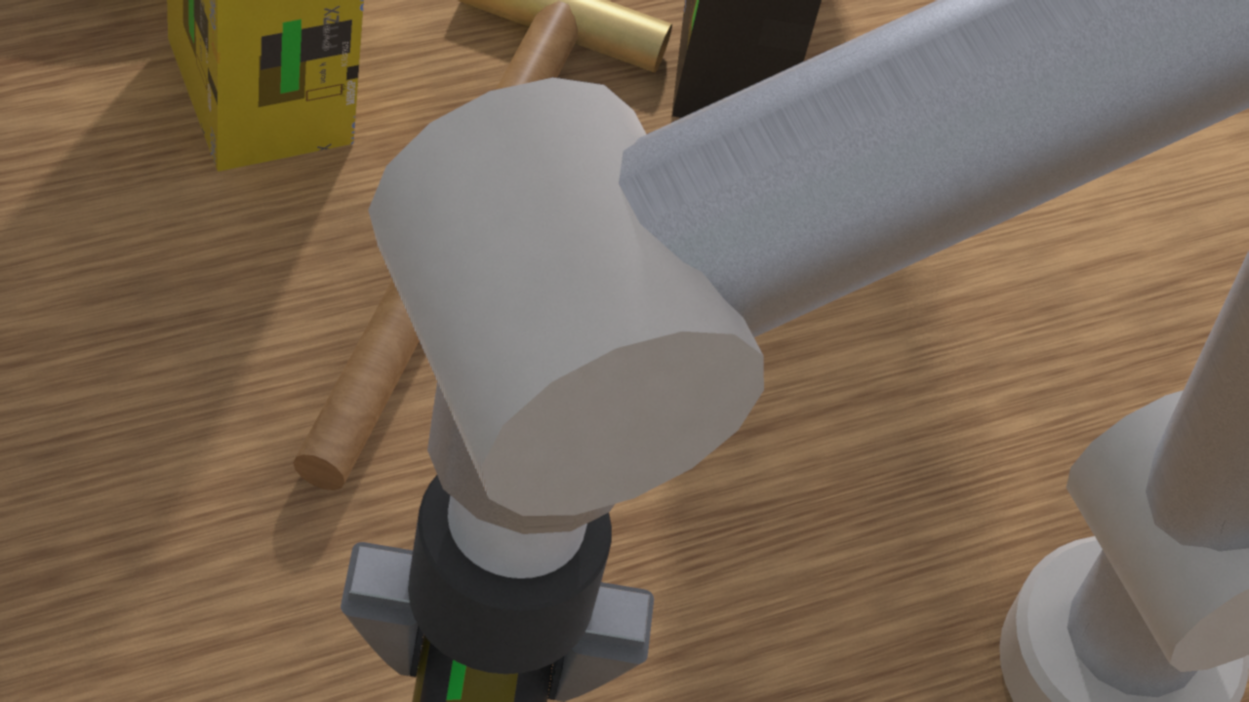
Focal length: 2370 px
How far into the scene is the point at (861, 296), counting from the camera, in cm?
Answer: 116.6 centimeters
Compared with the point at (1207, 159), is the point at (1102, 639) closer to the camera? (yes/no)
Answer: yes
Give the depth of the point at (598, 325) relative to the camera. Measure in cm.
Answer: 58.2 centimeters
